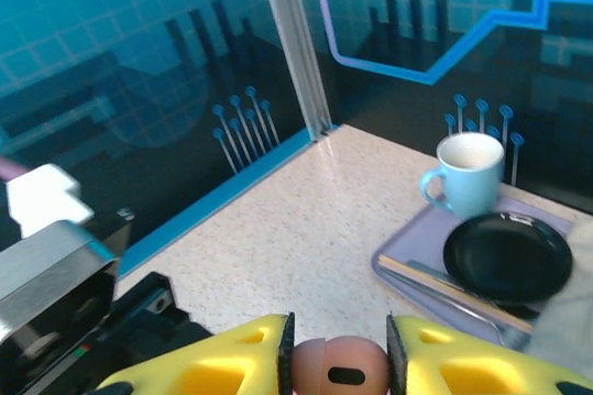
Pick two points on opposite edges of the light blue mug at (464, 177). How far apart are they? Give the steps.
Real span ≈ 11.5 cm
Endpoints: (449, 209), (486, 135)
Apparent span = √((486 - 449)² + (209 - 135)²) = 83 px
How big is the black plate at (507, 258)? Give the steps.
Real span ≈ 14.7 cm
Endpoints: (443, 258), (571, 258)
Apparent span = 571 - 443 = 128 px
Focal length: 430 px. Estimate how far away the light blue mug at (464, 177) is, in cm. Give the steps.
Depth = focal length · real span / apparent span = 430 · 11.5 / 83 = 59.6 cm
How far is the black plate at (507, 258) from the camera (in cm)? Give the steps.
Depth = focal length · real span / apparent span = 430 · 14.7 / 128 = 49.4 cm
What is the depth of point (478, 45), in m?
0.57
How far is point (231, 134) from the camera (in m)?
0.81
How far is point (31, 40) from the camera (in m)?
0.55
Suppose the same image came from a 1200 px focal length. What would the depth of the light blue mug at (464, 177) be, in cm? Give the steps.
Depth = focal length · real span / apparent span = 1200 · 11.5 / 83 = 166.3 cm
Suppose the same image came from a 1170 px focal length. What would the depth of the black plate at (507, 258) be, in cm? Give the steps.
Depth = focal length · real span / apparent span = 1170 · 14.7 / 128 = 134.4 cm
